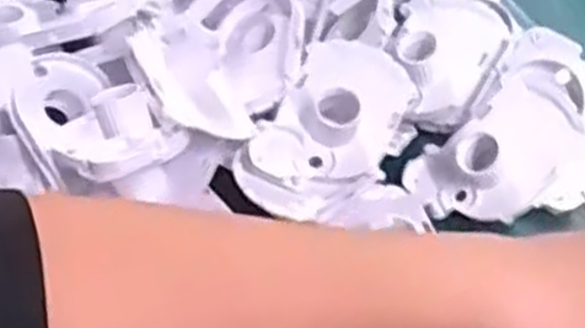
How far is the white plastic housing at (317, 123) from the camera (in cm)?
50.2
